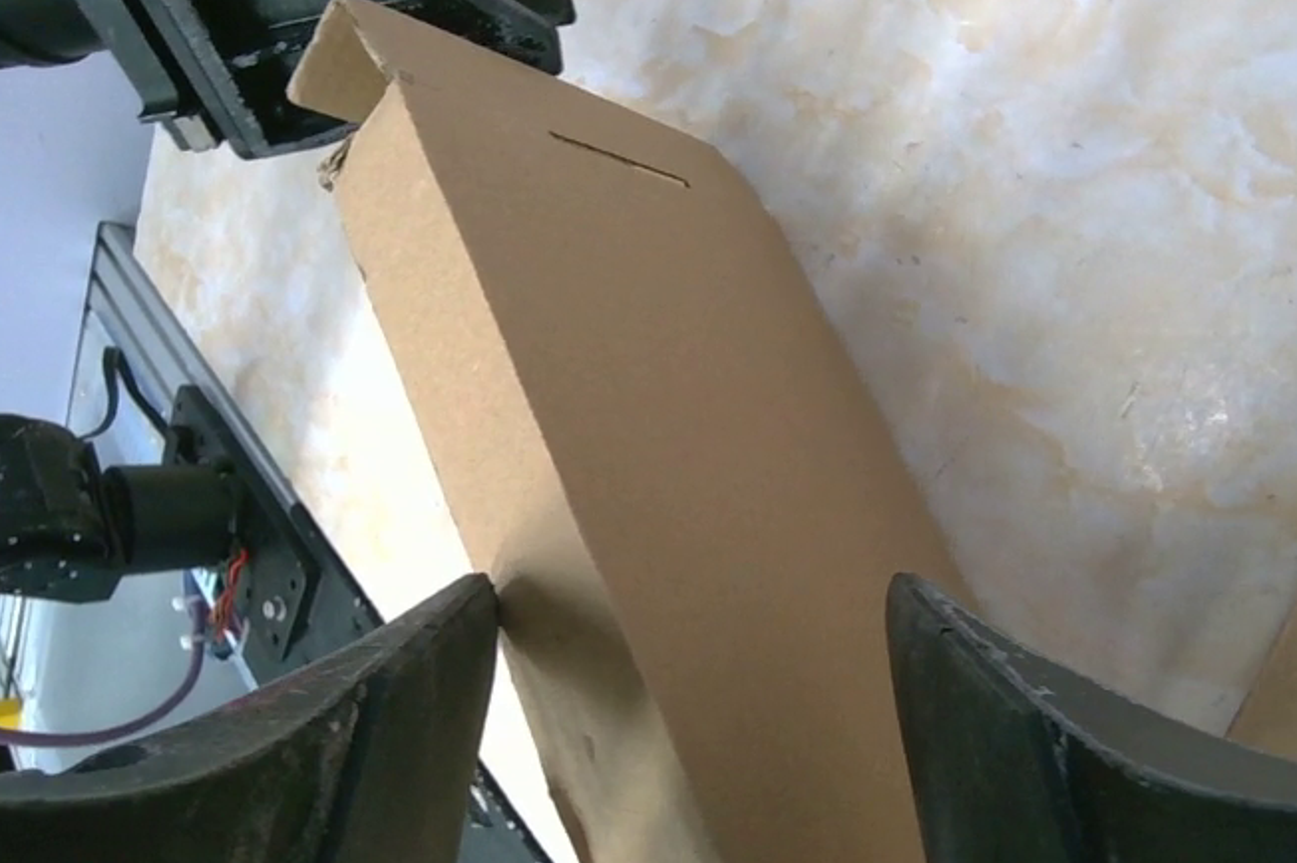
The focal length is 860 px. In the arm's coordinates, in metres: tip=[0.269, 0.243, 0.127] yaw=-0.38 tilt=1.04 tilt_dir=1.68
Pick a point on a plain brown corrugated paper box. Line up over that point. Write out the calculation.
Plain brown corrugated paper box: pixel (687, 508)
Going straight down, the gripper lands at: (691, 591)
Error right in the image ≈ -0.006 m
Error up in the image ≈ 0.014 m
Image right, in the arm's axes = (cos(yaw), sin(yaw)) = (cos(-0.38), sin(-0.38)) = (0.929, -0.371)
Image up, in the arm's axes = (-sin(yaw), cos(yaw)) = (0.371, 0.929)
Move = error right × image right + error up × image up = -0.006 × (0.929, -0.371) + 0.014 × (0.371, 0.929) = (0.000, 0.015) m
Target = tip + move = (0.269, 0.243) + (0.000, 0.015) = (0.269, 0.258) m
Length of the move = √(0.000² + 0.015²) = 0.015 m
Lined up before the move (within 0.02 m)? 0.015 < 0.02, so yes
